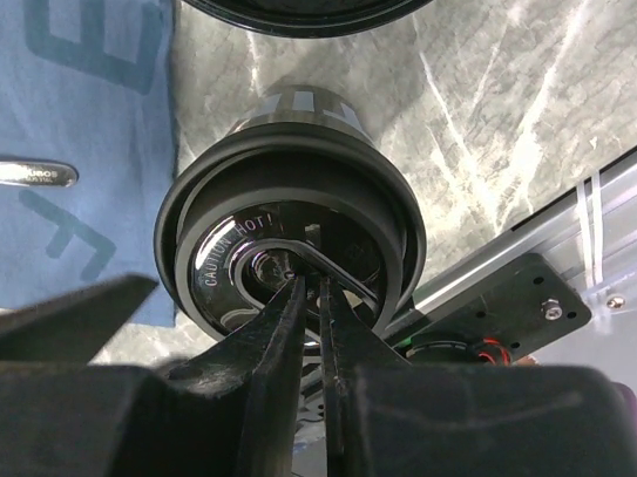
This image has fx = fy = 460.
Input: Depth to the surface at [367, 150], please. I need it in cm.
Output: 13.4 centimeters
Input: So how far away from us is the black lidded takeout coffee cup at pixel [251, 260] in this picture, in cm?
Output: 14.0 centimeters
Input: The surface at [506, 317] or the surface at [236, 222]: which one is farther away from the camera?
Output: the surface at [506, 317]
Input: How far apart, point to point, are the surface at [558, 116] and the black lidded takeout coffee cup at pixel [251, 260], in cm?
Output: 17.2 centimeters
Input: Work out whether the surface at [264, 272] or the surface at [558, 116] is the more distant one.
Output: the surface at [558, 116]
Input: What's the depth of the surface at [361, 167] in this frame, in cm?
Output: 13.2 centimeters
